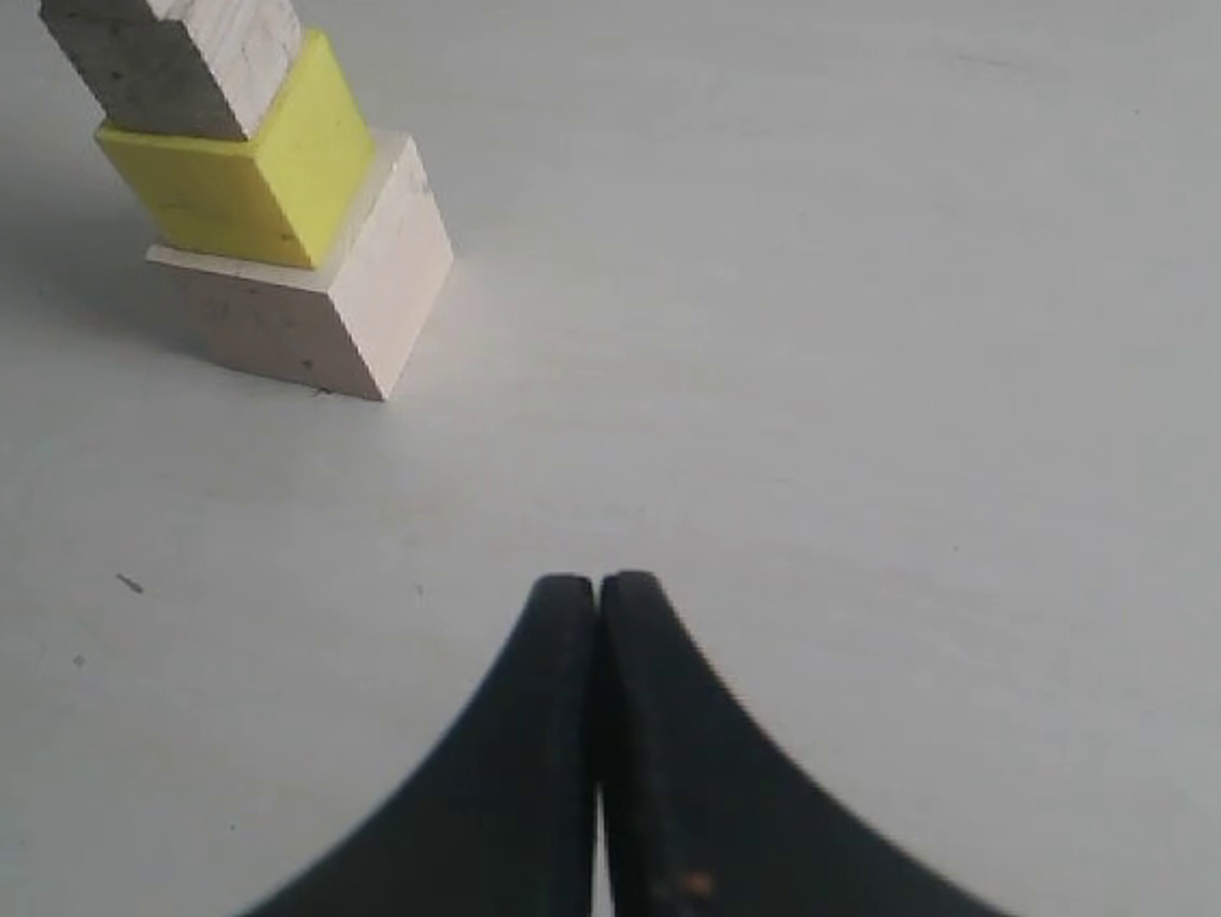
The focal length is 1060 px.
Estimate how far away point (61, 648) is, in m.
0.41
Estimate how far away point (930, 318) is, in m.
0.44
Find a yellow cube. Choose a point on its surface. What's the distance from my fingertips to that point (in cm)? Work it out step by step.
Where the fingertips would meet: pixel (597, 657), depth: about 12.0 cm
Yellow cube: pixel (264, 199), depth: about 35.9 cm
Forward = object depth - fingertip depth = 35.9 - 12.0 = 23.9 cm
Right of the fingertips: about -10.9 cm
Down from the fingertips: about -8.7 cm
Total distance = sqrt(forward^2 + right^2 + down^2) = sqrt(23.9^2 + (-10.9)^2 + (-8.7)^2) = 27.7 cm
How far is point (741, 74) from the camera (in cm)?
53.5
